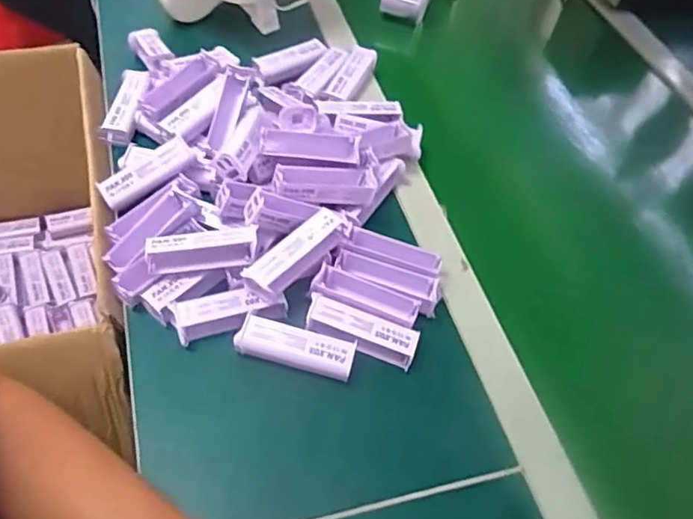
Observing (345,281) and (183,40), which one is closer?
(345,281)

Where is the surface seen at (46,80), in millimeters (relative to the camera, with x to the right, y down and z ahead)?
(-386, -231, 725)

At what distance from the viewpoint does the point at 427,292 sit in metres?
0.551

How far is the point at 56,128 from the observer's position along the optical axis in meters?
0.771

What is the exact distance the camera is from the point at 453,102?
133.3cm

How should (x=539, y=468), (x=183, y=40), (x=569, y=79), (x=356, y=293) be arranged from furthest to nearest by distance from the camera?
(x=569, y=79)
(x=183, y=40)
(x=356, y=293)
(x=539, y=468)

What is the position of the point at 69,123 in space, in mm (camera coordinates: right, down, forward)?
(-375, -186, 769)

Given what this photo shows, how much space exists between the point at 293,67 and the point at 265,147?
8.08 inches

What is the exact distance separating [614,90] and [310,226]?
766 millimetres

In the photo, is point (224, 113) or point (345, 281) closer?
point (345, 281)

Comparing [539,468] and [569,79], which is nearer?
[539,468]

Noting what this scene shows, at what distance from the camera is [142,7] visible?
83.8 centimetres

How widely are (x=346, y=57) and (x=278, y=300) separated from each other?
371mm

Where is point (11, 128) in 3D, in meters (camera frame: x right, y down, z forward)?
(-0.454, -0.179, 0.762)

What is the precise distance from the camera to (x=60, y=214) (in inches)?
34.36

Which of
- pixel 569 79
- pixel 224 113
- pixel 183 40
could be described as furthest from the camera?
pixel 569 79

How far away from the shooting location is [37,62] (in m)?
0.709

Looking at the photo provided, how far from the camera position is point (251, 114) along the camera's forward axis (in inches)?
24.27

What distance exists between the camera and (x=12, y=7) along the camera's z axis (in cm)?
125.5

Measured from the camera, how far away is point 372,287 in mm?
554

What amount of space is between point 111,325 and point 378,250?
10.05 inches

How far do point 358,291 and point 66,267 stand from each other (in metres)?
0.530

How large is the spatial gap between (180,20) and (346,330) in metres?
0.521
